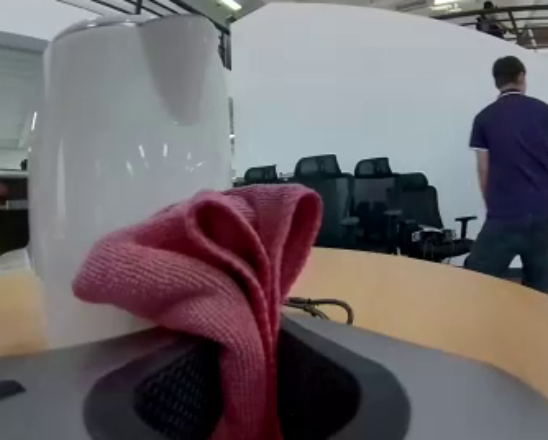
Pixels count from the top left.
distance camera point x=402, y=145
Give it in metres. 2.45 m
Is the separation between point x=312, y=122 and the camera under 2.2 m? no
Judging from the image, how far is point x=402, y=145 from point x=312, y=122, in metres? 1.11 m
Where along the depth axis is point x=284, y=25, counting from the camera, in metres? 2.87 m
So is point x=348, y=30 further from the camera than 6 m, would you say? no
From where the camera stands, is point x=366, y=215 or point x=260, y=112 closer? point x=366, y=215
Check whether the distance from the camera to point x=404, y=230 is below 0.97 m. no
